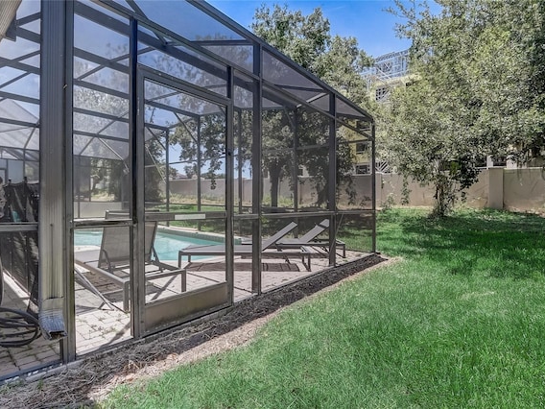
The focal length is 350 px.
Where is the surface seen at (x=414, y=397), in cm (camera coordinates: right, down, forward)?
(88, 120, 214)

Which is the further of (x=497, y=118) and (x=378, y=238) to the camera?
(x=378, y=238)

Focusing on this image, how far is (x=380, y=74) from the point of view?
52.5ft

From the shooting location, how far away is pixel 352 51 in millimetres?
12470

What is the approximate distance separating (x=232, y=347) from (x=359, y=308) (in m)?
1.52

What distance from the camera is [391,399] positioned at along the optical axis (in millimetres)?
2121

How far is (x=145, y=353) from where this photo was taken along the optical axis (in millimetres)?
2824

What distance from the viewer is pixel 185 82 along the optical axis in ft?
10.9

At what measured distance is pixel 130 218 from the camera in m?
2.95

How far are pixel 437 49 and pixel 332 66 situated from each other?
10.4 feet

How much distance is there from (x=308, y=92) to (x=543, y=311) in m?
4.22

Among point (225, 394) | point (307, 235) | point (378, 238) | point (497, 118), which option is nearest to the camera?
point (225, 394)

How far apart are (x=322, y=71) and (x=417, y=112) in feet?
11.8

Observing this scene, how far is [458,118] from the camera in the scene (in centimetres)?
793

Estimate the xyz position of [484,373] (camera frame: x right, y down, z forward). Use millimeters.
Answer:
(1464, 1171, 2360)

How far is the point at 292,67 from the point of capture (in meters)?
4.82

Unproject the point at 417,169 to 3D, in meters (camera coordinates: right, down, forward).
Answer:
(4.03, -0.97, 9.52)

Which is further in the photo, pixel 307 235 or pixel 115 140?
pixel 307 235

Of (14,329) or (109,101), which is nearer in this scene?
(14,329)

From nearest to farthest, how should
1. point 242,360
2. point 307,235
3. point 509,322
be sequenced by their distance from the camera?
point 242,360 → point 509,322 → point 307,235

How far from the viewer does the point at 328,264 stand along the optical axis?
6012mm

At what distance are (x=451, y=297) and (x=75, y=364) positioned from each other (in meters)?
3.91

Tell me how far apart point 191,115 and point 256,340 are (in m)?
2.27
